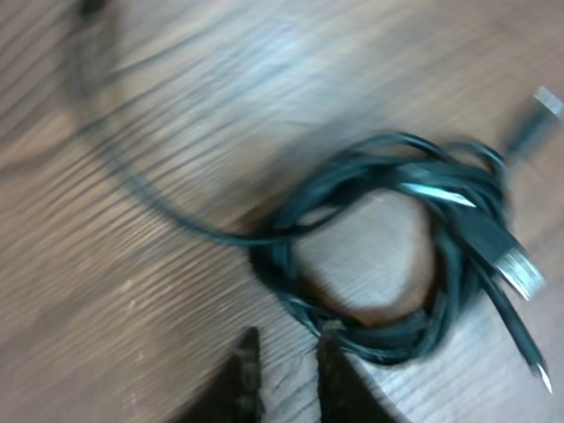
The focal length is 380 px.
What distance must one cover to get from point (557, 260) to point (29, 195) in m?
0.262

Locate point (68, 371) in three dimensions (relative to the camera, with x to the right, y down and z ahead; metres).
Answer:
(-0.109, 0.082, 0.197)

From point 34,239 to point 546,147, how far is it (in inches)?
9.91

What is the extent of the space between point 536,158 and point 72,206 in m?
0.225

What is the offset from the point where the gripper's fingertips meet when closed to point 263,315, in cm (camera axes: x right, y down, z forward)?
(-1.1, 1.9, 9.8)

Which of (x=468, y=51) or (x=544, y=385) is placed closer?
(x=468, y=51)

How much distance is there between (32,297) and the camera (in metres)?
0.190

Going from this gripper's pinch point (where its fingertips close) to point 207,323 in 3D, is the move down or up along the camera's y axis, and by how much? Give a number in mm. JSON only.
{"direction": "down", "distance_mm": 23}

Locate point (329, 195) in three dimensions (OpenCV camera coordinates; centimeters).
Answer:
(2.3, -0.8, 18.0)

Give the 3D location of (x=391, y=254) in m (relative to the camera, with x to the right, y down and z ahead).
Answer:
(0.055, 0.021, 0.189)

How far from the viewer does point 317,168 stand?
0.181 metres

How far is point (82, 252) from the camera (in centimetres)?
18.7

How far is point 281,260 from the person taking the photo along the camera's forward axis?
0.186 meters

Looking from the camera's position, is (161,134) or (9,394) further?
(9,394)

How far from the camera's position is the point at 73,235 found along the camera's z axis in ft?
0.608

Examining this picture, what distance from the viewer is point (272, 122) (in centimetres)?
17.7

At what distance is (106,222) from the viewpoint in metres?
0.184

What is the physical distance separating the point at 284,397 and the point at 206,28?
0.186 meters

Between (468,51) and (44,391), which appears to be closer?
(468,51)

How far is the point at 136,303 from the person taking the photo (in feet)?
0.628

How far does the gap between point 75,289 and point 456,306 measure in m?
0.189

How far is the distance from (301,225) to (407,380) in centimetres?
10.3

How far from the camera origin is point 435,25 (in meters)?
0.171

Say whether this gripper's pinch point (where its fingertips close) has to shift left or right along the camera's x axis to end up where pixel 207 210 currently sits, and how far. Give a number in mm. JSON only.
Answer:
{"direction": "left", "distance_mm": 38}

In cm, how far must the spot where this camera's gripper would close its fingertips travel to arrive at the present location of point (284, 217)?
9.2
